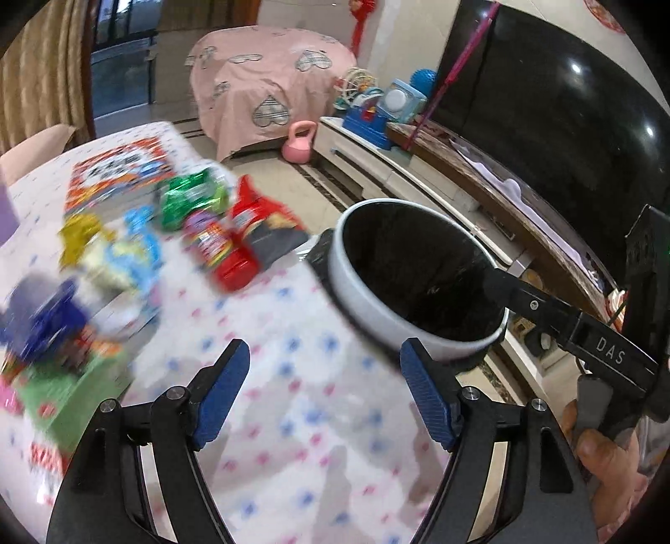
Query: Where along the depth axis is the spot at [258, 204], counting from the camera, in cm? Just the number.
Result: 20.8
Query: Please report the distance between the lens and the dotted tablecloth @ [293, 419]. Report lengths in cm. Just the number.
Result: 15.0
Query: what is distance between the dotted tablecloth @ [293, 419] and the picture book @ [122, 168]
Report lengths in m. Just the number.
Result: 0.367
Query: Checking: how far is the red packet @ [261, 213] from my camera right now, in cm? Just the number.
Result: 19.5
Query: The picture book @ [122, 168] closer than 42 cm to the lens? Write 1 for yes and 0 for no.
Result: 1
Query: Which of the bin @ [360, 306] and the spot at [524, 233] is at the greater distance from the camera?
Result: spot at [524, 233]
